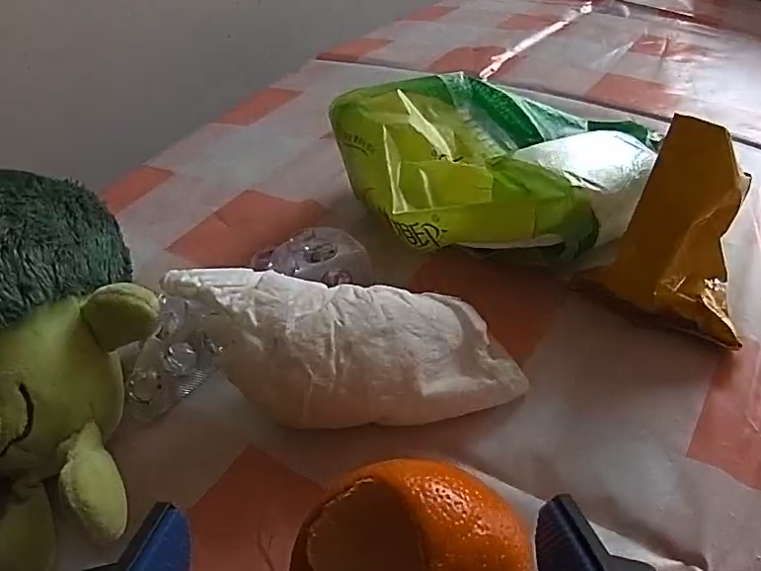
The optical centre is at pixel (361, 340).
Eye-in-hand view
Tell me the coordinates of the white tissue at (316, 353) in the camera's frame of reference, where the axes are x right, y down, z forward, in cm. (-1.2, 0.1, 15.8)
